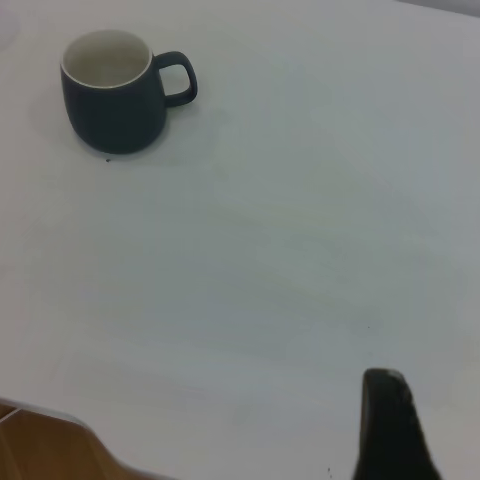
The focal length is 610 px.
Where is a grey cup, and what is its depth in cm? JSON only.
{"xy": [113, 101], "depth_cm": 53.3}
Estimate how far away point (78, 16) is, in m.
0.695
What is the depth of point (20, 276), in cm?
52.3
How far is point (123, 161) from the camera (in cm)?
59.1
